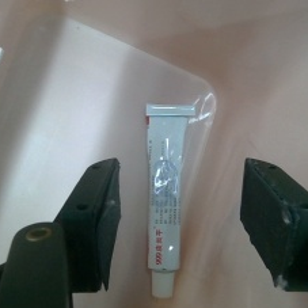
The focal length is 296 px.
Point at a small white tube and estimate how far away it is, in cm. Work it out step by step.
Location: (164, 209)
Edge pixels: (170, 105), (170, 296)
Size in the image = 296 − 105 = 191 px
Real size ≈ 13.0 cm
Depth = focal length × real size / size in the image = 296 × 13.0 / 191 = 20.1 cm
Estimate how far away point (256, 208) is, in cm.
9.1
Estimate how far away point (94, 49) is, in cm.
20.1
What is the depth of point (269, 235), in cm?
8.3
